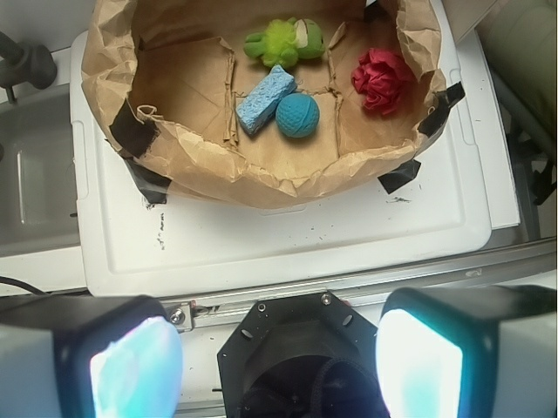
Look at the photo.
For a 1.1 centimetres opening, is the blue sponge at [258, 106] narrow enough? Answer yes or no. no
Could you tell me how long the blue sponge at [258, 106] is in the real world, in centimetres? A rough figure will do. approximately 6 centimetres
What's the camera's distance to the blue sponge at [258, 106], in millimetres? approximately 256 millimetres
